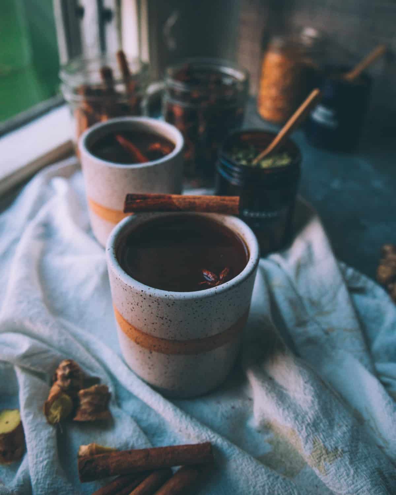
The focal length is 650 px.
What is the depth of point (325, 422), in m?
0.40
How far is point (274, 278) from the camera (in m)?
0.50
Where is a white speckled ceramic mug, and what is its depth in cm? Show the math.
Pixel: (180, 318)
Endpoints: (168, 213), (189, 395)
Size in pixels = √((189 − 168)² + (395 − 213)²) = 183 px
True size ≈ 11.0 cm
Depth = focal length × true size / size in pixels = 650 × 11.0 / 183 = 39.1 cm
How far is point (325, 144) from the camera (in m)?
0.68
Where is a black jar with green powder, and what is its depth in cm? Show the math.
Pixel: (261, 185)
Endpoints: (243, 130), (281, 248)
Size in pixels = √((281 − 243)² + (248 − 130)²) = 124 px
True size ≈ 9.5 cm
Depth = focal length × true size / size in pixels = 650 × 9.5 / 124 = 49.8 cm
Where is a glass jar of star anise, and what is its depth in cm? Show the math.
Pixel: (204, 109)
Endpoints: (198, 182), (209, 58)
Size in pixels = √((209 − 198)² + (182 − 58)²) = 124 px
True size ≈ 10.7 cm
Depth = focal length × true size / size in pixels = 650 × 10.7 / 124 = 56.1 cm
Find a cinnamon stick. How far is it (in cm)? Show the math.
Pixel: (143, 461)
Endpoints: (79, 469), (211, 451)
Size in pixels = √((211 − 79)² + (469 − 451)²) = 133 px
True size ≈ 7.9 cm
Depth = focal length × true size / size in pixels = 650 × 7.9 / 133 = 38.6 cm
